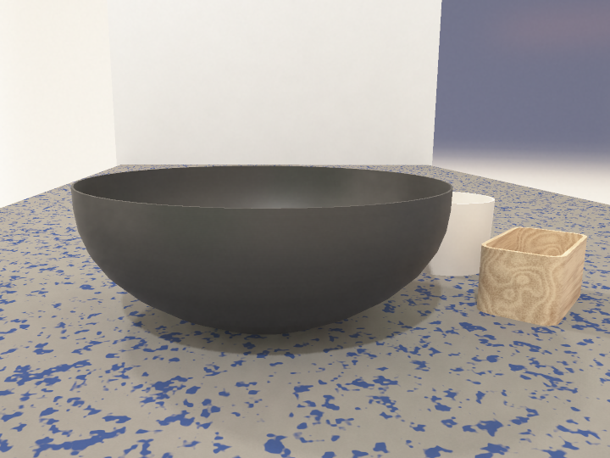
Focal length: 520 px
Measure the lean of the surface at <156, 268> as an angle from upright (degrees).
19 deg

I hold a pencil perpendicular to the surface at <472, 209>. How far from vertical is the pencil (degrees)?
89 deg

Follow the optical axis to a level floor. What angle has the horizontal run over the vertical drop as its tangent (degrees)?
79 deg

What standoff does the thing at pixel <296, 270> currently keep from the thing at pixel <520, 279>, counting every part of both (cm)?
3.2 centimeters

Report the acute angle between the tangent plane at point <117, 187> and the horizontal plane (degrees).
88 deg

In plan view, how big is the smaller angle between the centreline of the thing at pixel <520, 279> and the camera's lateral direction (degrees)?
53 deg

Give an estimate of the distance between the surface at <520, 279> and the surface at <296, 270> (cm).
16.0 centimeters

